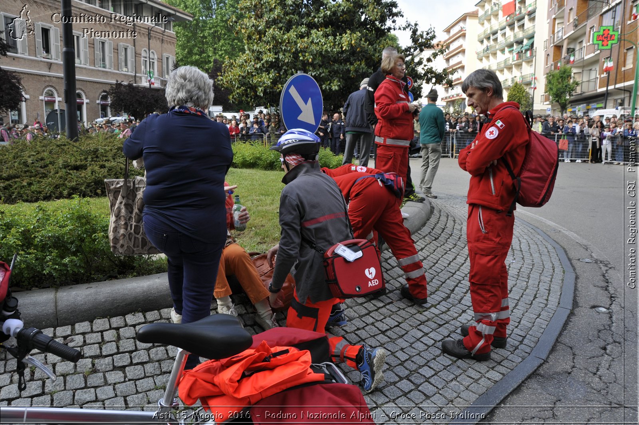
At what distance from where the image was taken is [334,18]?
1731 centimetres

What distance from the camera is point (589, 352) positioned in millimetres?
4387

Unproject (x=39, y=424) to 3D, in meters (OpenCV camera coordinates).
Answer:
(-0.95, 0.71, 1.62)

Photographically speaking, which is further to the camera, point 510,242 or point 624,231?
point 624,231

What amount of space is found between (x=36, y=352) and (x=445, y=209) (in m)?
7.21

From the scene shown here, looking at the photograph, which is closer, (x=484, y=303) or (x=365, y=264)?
(x=365, y=264)

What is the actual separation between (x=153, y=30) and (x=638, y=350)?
171 ft

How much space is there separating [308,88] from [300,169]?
1.75 m

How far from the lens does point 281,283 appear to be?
12.2 feet

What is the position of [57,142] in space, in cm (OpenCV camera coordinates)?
(-516, -139, 942)

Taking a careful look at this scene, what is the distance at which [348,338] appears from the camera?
4.29m

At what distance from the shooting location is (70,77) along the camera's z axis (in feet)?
28.6

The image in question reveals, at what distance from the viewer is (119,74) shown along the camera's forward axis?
148ft

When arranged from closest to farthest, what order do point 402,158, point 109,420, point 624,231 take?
point 109,420
point 402,158
point 624,231

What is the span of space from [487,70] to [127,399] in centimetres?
375

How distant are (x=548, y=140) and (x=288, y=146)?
2175mm

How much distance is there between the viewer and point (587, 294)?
19.1 feet

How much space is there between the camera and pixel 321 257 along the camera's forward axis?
3508mm

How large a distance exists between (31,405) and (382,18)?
17.5m

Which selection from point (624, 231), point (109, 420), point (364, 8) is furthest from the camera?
point (364, 8)

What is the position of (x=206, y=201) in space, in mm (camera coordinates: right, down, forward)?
(-739, -73, 3119)

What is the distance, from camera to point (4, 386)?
328cm

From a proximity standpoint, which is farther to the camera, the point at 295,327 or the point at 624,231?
the point at 624,231
